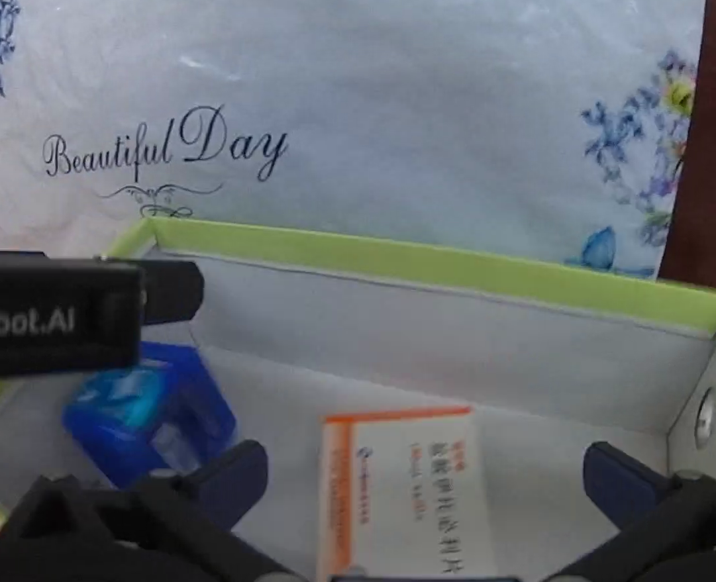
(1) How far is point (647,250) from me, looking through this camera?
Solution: Approximately 17.2 cm.
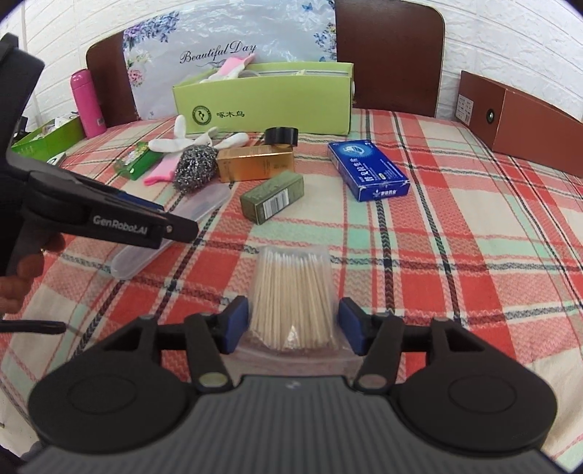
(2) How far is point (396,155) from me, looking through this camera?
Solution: Approximately 32.8 cm.
